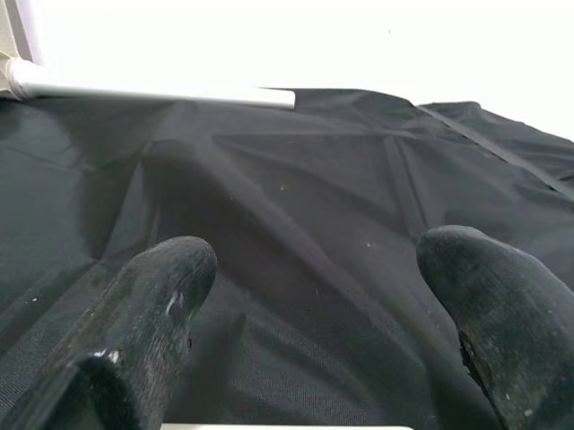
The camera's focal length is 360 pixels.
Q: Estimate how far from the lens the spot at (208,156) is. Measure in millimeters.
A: ~249 millimeters
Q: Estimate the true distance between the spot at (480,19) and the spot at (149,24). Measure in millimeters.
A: ~485 millimeters
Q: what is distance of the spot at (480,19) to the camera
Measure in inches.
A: ~21.4 inches
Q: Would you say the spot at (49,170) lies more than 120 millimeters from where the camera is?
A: Yes
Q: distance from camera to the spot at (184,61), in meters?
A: ~0.533 meters
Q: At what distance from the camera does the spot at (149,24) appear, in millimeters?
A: ~509 millimeters
